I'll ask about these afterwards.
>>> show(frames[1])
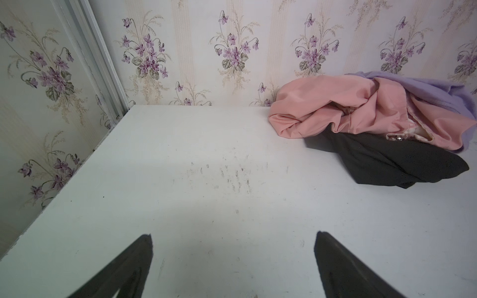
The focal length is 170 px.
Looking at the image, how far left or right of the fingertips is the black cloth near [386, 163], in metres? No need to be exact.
Close to 0.26 meters to the right.

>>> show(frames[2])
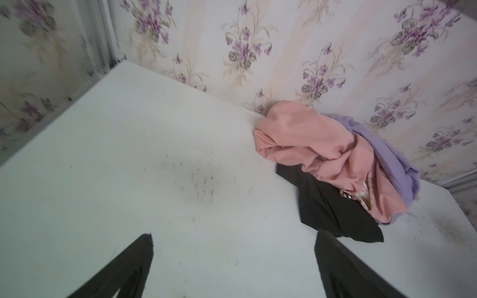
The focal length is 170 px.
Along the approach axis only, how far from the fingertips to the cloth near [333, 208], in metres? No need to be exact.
That'd be 0.18 meters.

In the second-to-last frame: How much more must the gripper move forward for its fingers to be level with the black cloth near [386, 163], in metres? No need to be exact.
The black cloth near [386, 163]: 0.17 meters.

